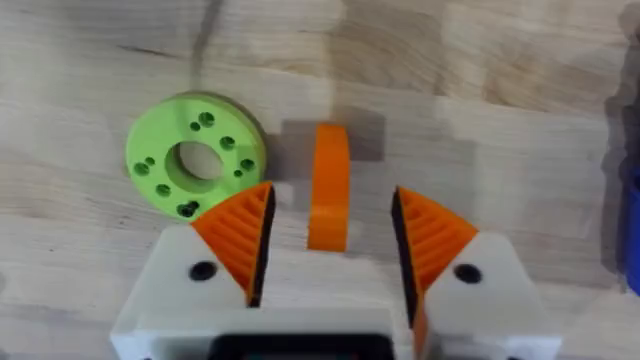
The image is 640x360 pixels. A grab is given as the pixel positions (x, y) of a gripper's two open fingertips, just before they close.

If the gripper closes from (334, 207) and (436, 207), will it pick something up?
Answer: No

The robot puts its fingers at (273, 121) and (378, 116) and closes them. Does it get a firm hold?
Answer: No

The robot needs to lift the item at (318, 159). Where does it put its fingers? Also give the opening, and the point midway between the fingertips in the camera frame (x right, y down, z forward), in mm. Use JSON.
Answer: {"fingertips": [[291, 185], [368, 190]], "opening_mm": 42, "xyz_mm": [3, 8, 201]}

